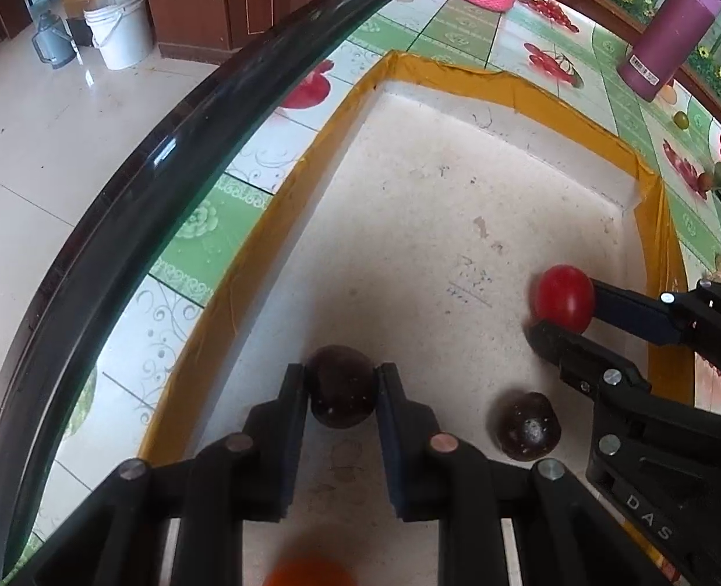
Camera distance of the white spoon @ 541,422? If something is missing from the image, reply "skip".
skip
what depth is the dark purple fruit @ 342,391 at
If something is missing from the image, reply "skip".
0.111m
